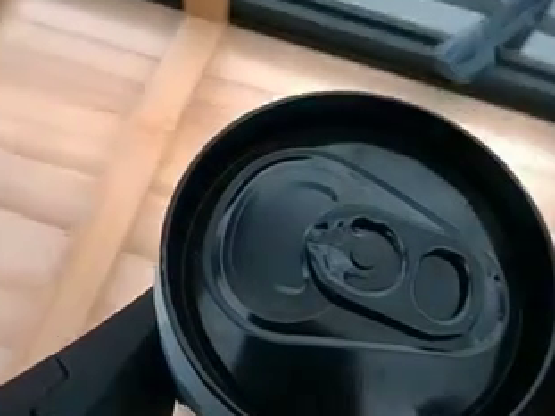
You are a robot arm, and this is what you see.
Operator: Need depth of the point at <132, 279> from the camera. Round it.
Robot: 23 centimetres.
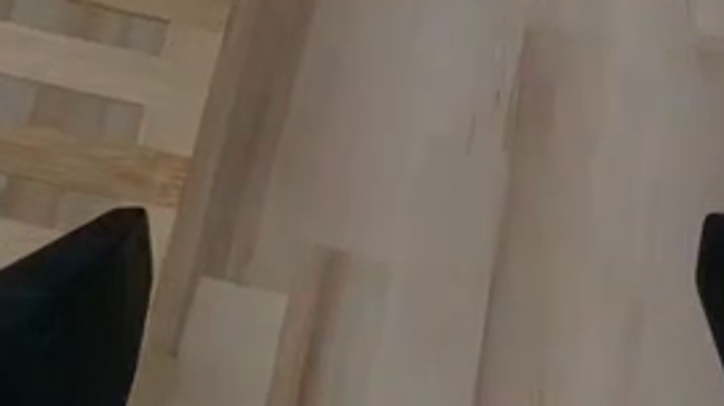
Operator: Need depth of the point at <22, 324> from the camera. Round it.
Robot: 7 centimetres.
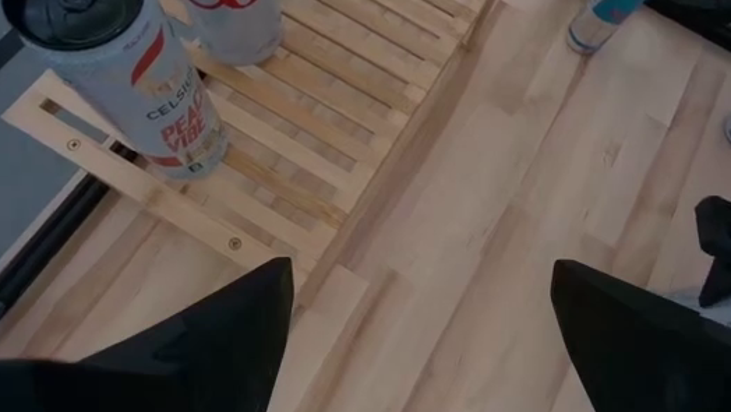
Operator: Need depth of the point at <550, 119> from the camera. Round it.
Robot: 56 centimetres.
